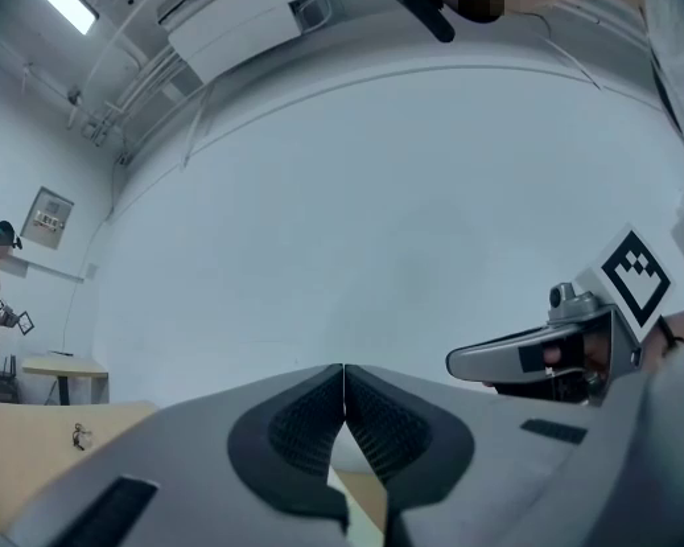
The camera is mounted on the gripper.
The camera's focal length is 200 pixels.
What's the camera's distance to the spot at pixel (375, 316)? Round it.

Looks like 45 cm.

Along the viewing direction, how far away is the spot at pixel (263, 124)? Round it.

86 cm, roughly.

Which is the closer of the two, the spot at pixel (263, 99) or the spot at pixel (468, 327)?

Going with the spot at pixel (468, 327).

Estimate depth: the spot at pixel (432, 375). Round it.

The camera is 38 cm from the spot at pixel (432, 375).

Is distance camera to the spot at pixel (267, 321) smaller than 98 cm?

Yes

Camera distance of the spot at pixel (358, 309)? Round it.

Maybe 47 cm.

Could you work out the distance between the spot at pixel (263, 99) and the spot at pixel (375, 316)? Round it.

About 153 cm apart.

